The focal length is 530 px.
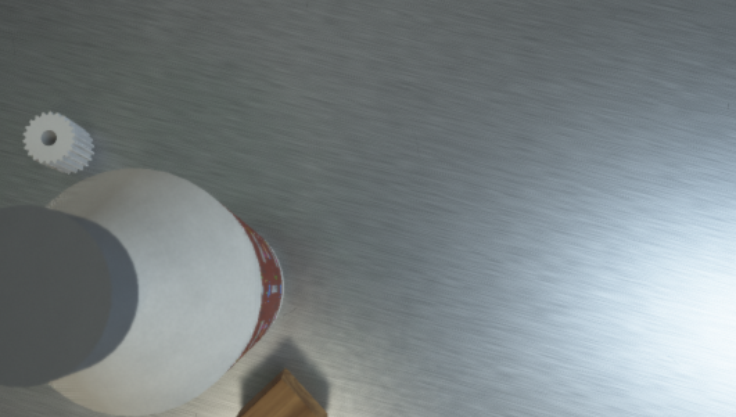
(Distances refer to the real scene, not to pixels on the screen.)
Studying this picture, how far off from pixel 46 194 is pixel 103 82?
0.205 ft

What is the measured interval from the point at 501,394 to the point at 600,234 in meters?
0.089

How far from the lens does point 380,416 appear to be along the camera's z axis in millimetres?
244

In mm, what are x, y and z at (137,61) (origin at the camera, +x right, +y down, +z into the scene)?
(-115, -73, 257)

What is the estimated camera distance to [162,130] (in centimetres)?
25.4

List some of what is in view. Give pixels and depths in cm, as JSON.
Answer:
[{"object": "gear", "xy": [67, 147], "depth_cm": 22.7}, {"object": "bottle", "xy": [82, 293], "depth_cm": 8.0}]

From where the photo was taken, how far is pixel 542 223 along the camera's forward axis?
0.869 feet

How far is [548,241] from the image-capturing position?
0.866ft

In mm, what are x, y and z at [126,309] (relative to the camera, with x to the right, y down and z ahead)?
(-43, 18, 88)

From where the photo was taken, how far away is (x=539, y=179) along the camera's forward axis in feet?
0.879

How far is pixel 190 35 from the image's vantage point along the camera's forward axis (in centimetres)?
26.2

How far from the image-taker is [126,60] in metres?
0.257

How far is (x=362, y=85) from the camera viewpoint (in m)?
0.266
